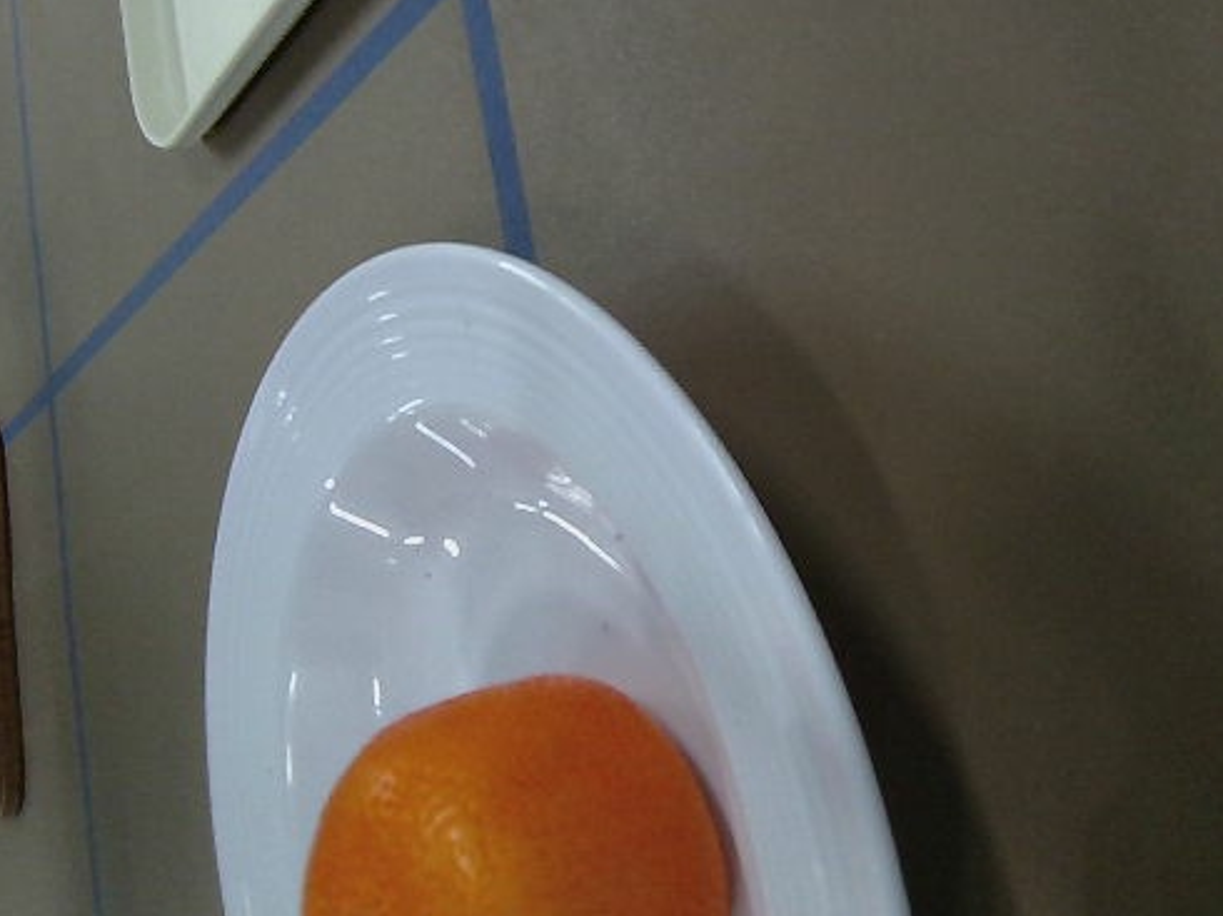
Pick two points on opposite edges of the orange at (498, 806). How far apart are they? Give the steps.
Real span ≈ 6.4 cm
Edge pixels: (328, 806), (710, 806)
Span in pixels = 710 − 328 = 382 px
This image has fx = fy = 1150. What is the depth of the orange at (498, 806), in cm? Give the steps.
Distance from the camera = focal length × real span ÷ span in pixels = 1150 × 6.4 ÷ 382 = 19.3 cm
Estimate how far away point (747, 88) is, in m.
0.198
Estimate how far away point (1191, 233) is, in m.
0.142
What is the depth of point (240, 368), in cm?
37.3
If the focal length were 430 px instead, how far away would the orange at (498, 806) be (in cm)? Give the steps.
Distance from the camera = focal length × real span ÷ span in pixels = 430 × 6.4 ÷ 382 = 7.2 cm
